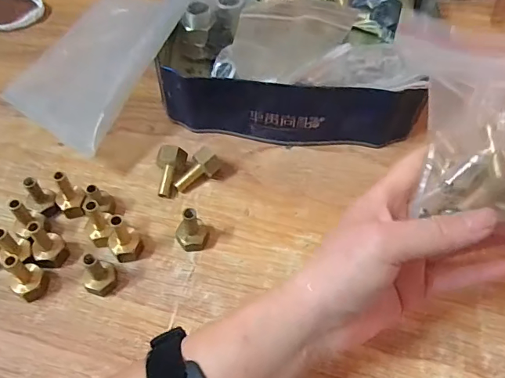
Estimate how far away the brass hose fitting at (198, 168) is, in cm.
37.1
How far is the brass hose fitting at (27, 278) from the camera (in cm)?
31.2
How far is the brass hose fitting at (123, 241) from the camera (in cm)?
32.3
